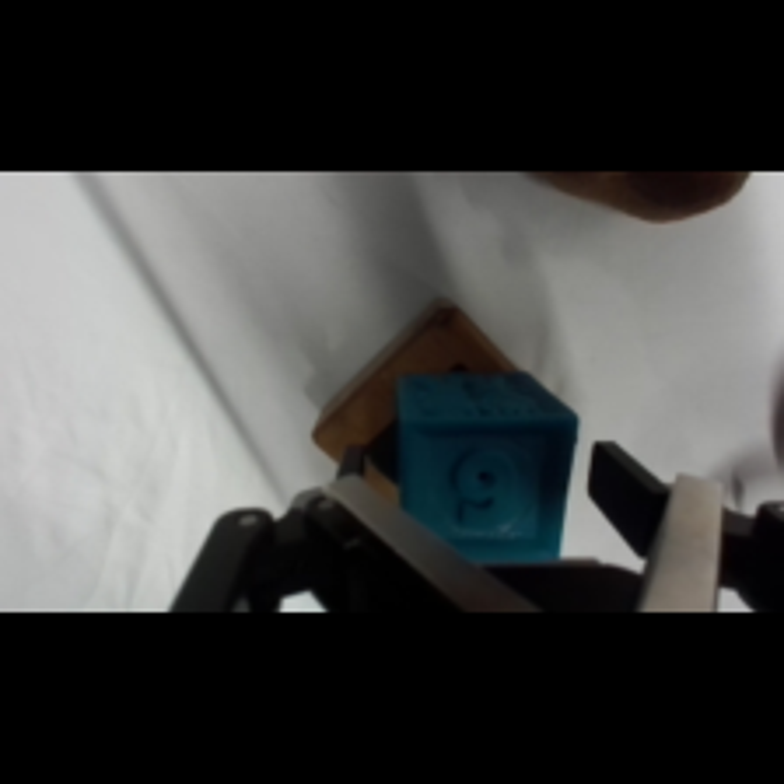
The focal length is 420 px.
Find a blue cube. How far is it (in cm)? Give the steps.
Position in the image: (484, 460)
Edges: (400, 469), (568, 469)
Size in the image = 568 - 400 = 168 px
Real size ≈ 5.7 cm
Distance from the camera = focal length · real size / size in the image = 420 · 5.7 / 168 = 14.2 cm
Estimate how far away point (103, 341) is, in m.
0.217
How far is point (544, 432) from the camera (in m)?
0.139
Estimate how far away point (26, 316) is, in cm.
21.3
